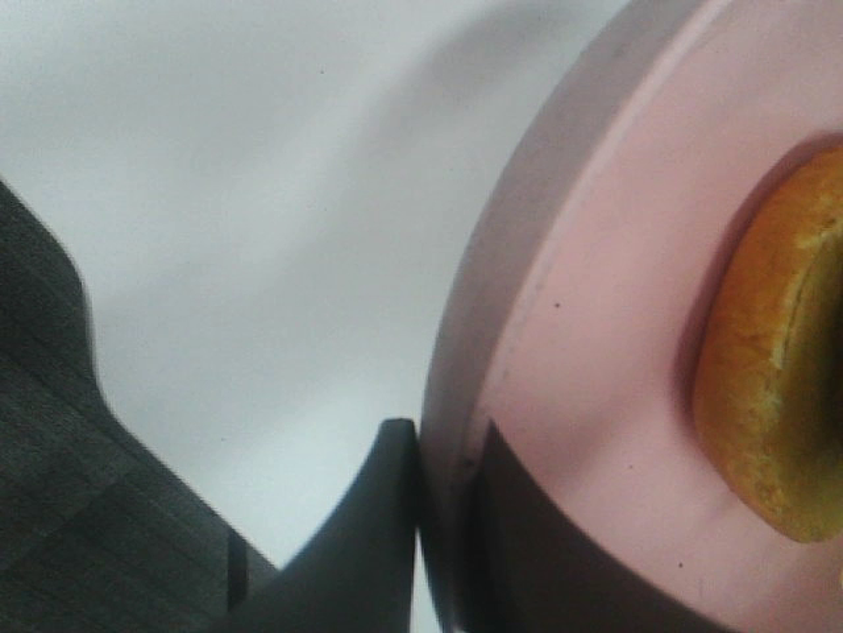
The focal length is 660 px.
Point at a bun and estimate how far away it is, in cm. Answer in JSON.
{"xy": [768, 385], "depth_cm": 14.1}
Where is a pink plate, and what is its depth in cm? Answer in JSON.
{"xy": [630, 187], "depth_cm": 12.3}
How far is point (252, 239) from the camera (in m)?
0.21
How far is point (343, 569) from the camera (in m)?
0.07
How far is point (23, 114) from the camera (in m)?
0.17
